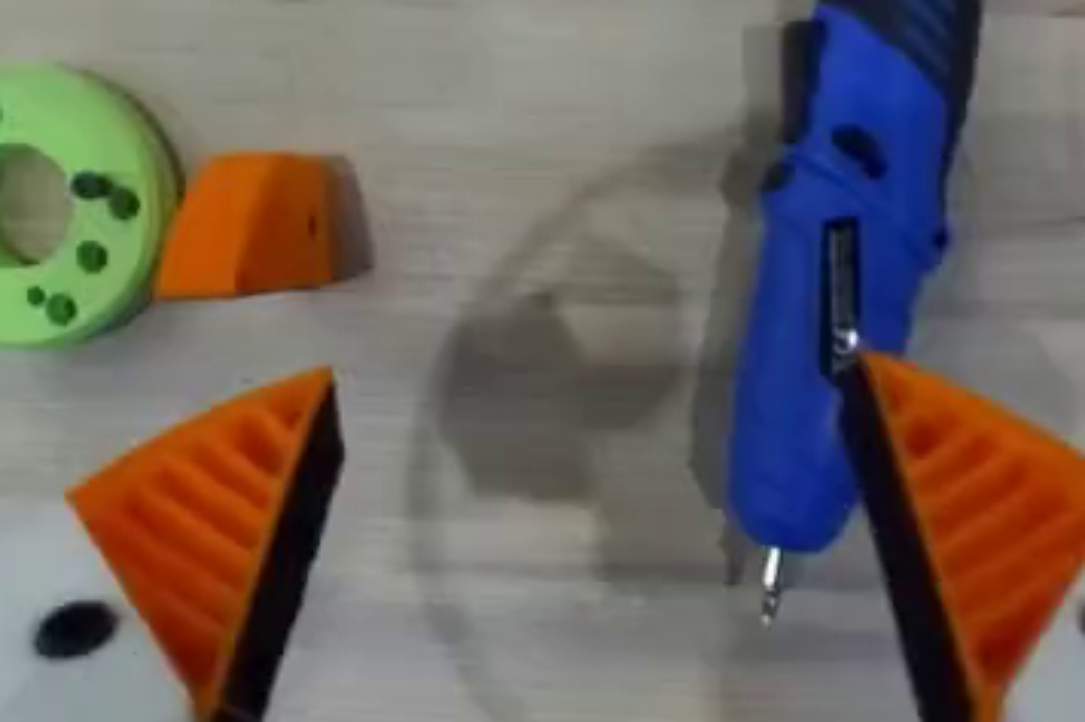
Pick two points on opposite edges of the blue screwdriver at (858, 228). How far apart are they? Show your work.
Actual size ≈ 5.2 cm
Endpoints: (762, 213), (945, 242)
Size in pixels = √((945 − 762)² + (242 − 213)²) = 185 px
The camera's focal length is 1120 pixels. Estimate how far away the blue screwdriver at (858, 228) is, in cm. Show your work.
Distance from the camera = focal length × actual size / size in pixels = 1120 × 5.2 / 185 = 31.5 cm
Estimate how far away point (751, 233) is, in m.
0.347
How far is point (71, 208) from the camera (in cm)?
35.9
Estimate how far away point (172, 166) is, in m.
0.355
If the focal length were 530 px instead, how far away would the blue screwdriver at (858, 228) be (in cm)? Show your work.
Distance from the camera = focal length × actual size / size in pixels = 530 × 5.2 / 185 = 14.9 cm
